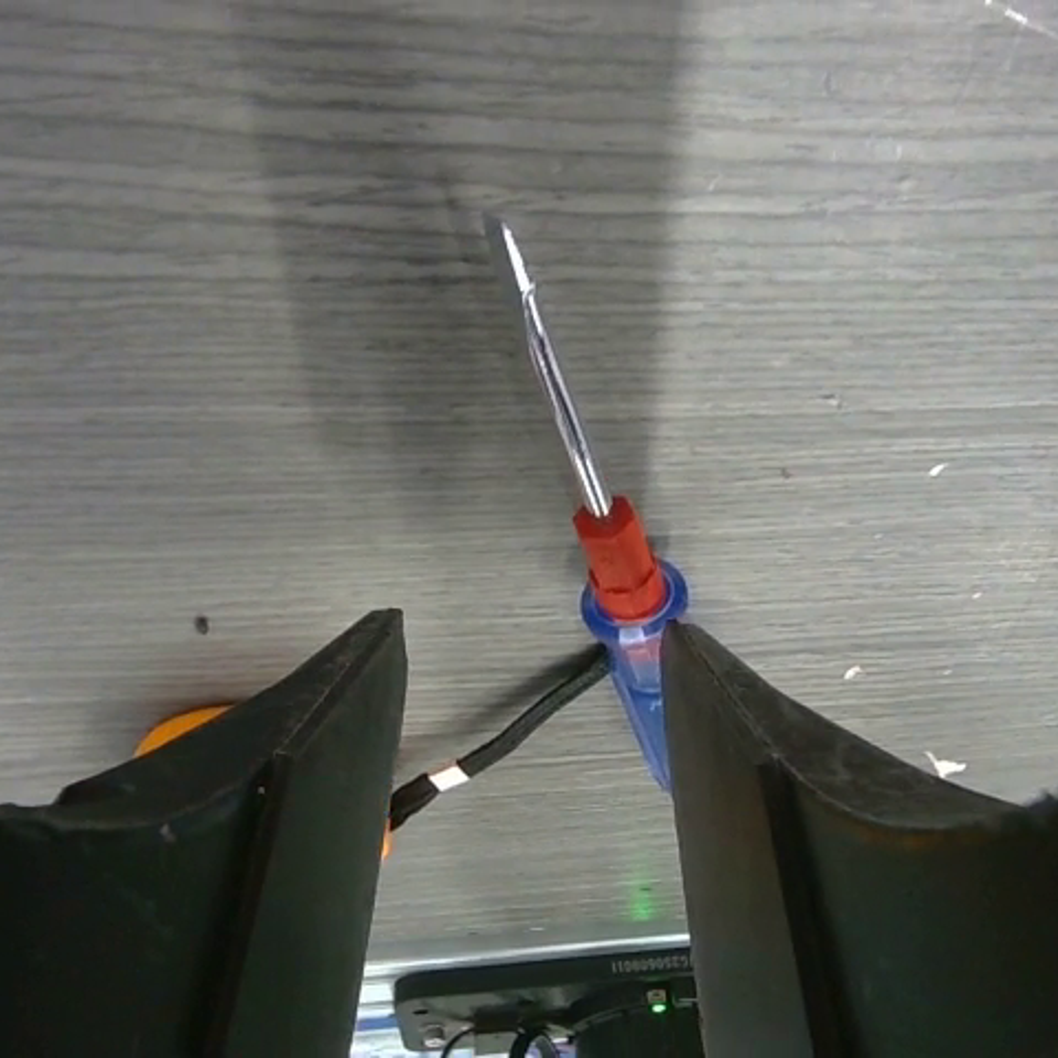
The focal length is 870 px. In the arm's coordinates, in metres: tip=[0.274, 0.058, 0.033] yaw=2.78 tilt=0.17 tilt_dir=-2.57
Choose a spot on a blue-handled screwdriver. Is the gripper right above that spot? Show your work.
Blue-handled screwdriver: at (598, 534)
Where the gripper would land: (519, 541)
Gap right in the picture ≈ 0.013 m
Gap up in the picture ≈ 0.007 m
Picture right, in the arm's axes = (cos(yaw), sin(yaw)) = (cos(2.78), sin(2.78)) = (-0.935, 0.354)
Picture up, in the arm's axes = (-sin(yaw), cos(yaw)) = (-0.354, -0.935)
Move = gap right × picture right + gap up × picture up = 0.013 × (-0.935, 0.354) + 0.007 × (-0.354, -0.935) = (-0.015, -0.002) m
Target = tip + move = (0.274, 0.058) + (-0.015, -0.002) = (0.259, 0.056) m
Distance to move = √((-0.015)² + (-0.002)²) = 0.015 m
Lined up (within 0.02 m)? 0.015 < 0.02, so yes
